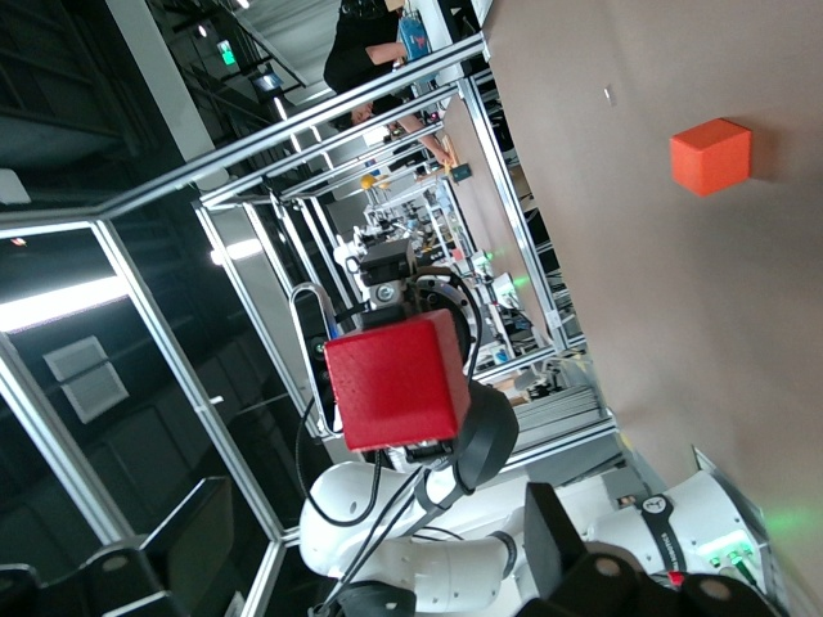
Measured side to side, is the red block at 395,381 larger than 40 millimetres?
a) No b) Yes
b
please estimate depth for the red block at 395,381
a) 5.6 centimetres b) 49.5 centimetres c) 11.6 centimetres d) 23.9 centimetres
d
